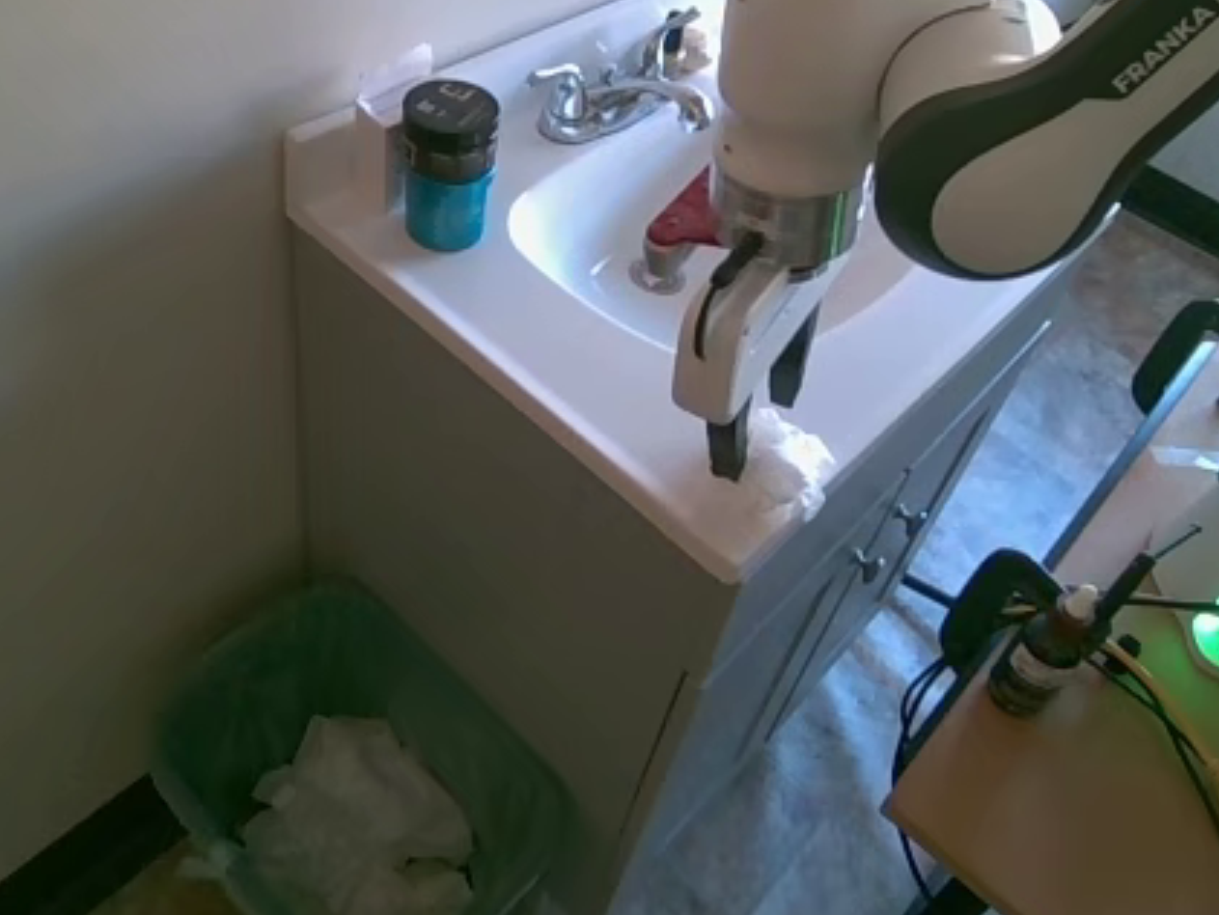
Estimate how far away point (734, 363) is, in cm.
60.8
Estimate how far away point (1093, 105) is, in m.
0.463
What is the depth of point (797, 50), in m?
0.545
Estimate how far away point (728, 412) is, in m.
0.629
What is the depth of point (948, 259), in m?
0.507
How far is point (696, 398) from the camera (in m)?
0.628
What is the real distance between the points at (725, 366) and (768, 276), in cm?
5.7
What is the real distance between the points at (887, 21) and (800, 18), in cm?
4.6
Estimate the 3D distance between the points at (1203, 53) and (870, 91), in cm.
15.5
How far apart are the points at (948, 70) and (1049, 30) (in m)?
0.072
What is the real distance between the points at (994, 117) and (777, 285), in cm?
18.0
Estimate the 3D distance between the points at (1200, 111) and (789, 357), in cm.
34.3
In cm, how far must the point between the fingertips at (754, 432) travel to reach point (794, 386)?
4.4
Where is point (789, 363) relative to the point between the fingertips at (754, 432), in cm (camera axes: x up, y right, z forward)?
4.7, 2.4, 0.3
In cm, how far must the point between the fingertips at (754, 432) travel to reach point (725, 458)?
5.6
